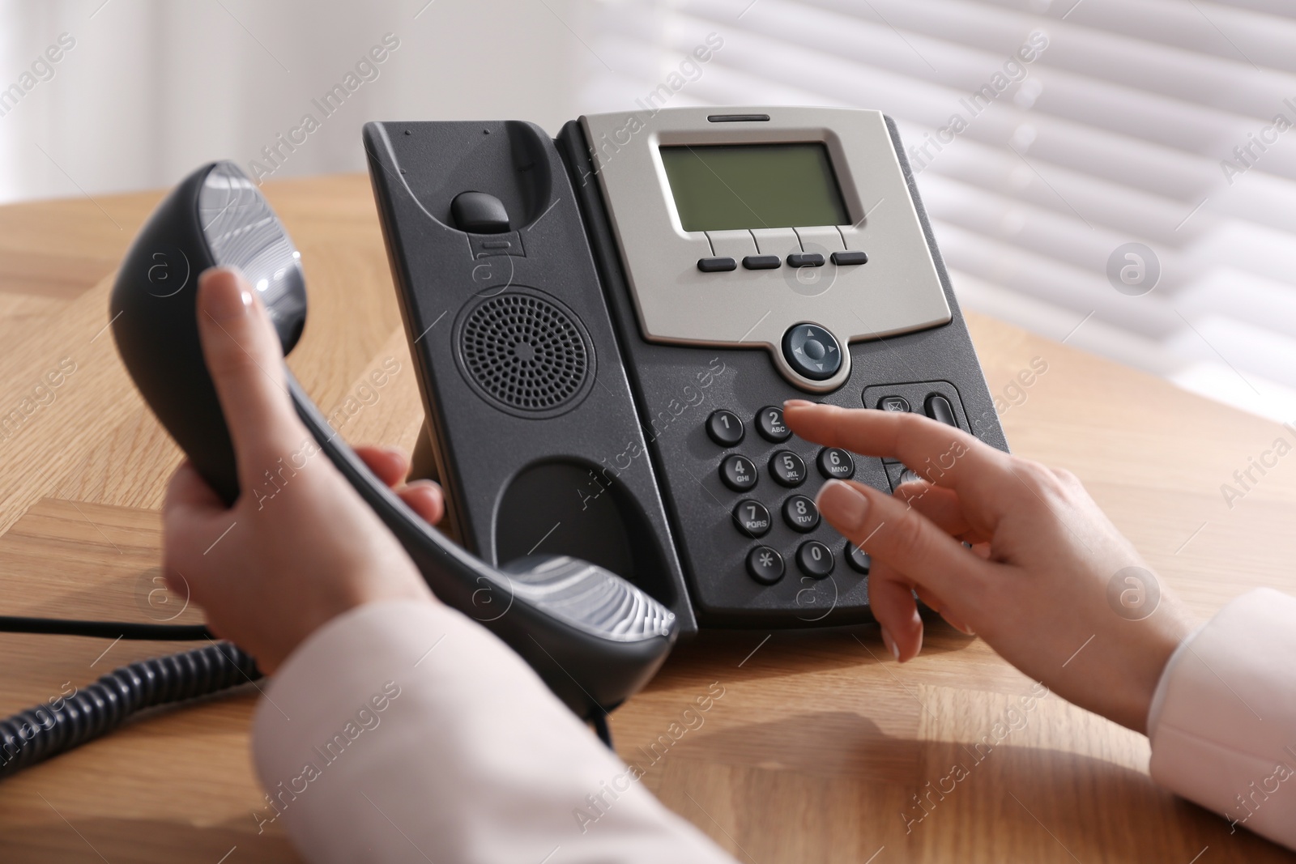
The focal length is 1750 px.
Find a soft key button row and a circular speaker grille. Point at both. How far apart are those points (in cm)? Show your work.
Soft key button row: pixel (778, 248), depth ≈ 57.1 cm
Circular speaker grille: pixel (525, 352), depth ≈ 52.1 cm
Gap across the image ≈ 8.7 cm
Depth gap = 57.1 - 52.1 = 5.0 cm
Total distance = √(gap across the image² + depth gap²) = √(8.7² + 5.0²) = 10.0 cm
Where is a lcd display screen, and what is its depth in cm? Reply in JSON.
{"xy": [753, 185], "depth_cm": 58.4}
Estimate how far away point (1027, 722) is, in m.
0.501
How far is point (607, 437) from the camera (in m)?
0.518
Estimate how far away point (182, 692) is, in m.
0.471
